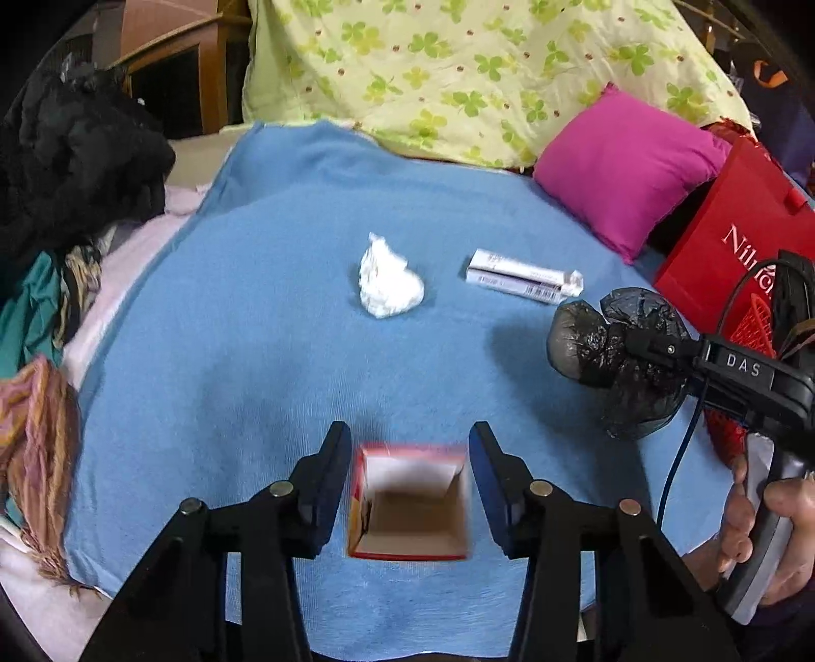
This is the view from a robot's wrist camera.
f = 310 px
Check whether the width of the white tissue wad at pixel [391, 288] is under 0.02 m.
no
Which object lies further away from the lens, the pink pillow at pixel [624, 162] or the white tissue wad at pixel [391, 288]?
the pink pillow
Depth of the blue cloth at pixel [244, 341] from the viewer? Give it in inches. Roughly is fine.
10 in
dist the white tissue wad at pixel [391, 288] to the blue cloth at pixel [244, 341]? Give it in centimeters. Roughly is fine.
14 cm
